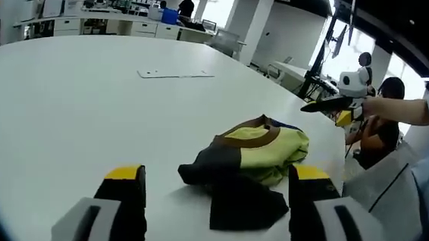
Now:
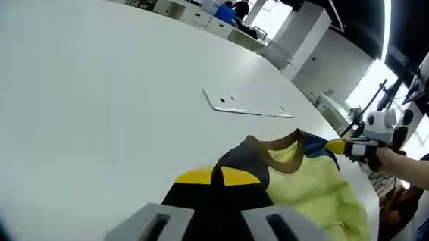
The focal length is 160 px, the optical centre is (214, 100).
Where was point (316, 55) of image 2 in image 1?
[269, 30]
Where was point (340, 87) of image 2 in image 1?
[298, 51]
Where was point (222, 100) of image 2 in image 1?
[148, 73]
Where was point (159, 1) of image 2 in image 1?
[109, 22]
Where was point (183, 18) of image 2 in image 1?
[133, 32]
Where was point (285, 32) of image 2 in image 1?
[233, 17]
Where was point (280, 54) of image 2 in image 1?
[230, 38]
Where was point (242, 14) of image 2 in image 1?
[188, 12]
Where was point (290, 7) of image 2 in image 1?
out of view
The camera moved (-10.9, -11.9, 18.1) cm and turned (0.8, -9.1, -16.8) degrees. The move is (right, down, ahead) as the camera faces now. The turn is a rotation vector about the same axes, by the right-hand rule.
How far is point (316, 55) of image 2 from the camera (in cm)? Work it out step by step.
Match in image 1: (269, 30)
Lens distortion: too large to triangulate
Depth by eye ≈ 408.7 cm
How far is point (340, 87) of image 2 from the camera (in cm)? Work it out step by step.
Match in image 1: (298, 51)
Lens distortion: too large to triangulate
Depth by eye ≈ 350.7 cm
